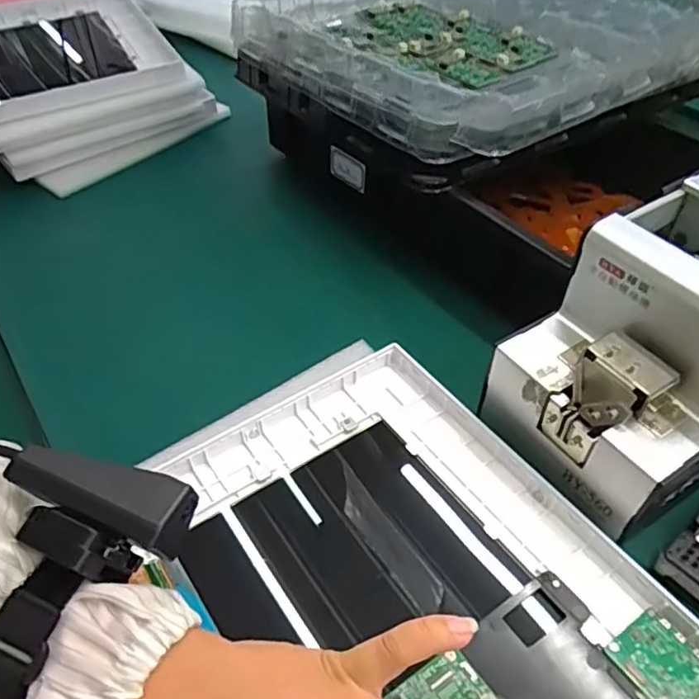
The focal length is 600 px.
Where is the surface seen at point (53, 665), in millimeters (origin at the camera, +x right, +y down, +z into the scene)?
(-103, 110, 199)

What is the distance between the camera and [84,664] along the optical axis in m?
0.198

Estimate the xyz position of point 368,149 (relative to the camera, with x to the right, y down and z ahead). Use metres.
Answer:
(0.016, -0.175, 0.549)

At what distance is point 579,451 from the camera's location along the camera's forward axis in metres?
0.354

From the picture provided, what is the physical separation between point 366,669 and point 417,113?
40.1 cm

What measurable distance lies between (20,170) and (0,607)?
26.94 inches

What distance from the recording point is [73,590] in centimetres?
21.4

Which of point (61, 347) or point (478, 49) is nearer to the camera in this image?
point (478, 49)

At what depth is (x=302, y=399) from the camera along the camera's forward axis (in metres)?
0.432

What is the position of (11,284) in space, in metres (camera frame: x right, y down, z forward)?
(-0.498, -0.094, 0.886)

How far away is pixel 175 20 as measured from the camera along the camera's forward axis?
3.979 ft

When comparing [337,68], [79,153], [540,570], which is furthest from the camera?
[79,153]

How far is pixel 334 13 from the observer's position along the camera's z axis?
694 millimetres

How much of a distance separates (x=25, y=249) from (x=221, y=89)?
35.4 centimetres

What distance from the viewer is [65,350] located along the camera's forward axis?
39.01 inches

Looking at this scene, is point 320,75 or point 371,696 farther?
point 320,75

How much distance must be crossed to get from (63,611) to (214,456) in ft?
0.659

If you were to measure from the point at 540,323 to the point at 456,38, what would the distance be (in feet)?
1.117

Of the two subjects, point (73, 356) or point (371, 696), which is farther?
point (73, 356)

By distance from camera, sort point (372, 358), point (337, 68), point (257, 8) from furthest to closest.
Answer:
1. point (257, 8)
2. point (337, 68)
3. point (372, 358)

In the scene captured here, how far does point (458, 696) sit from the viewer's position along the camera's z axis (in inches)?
11.40

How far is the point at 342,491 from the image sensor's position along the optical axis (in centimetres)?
131.3

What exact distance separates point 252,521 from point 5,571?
125.6cm
